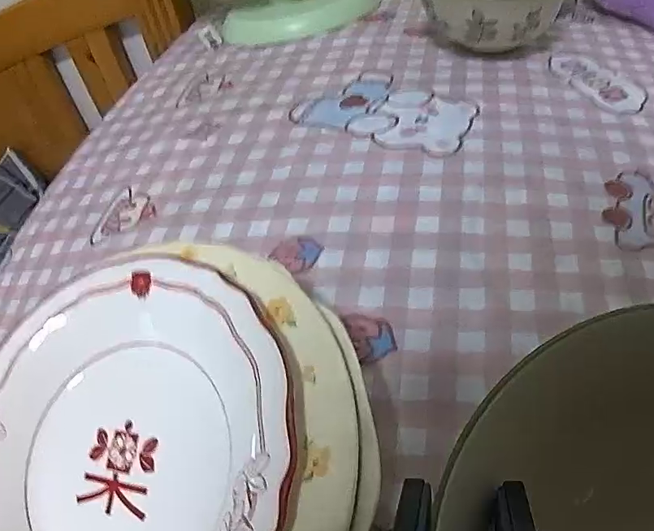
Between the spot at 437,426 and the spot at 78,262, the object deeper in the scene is the spot at 78,262.
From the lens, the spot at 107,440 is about 19.3 cm away.
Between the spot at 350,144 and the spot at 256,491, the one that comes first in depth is the spot at 256,491.
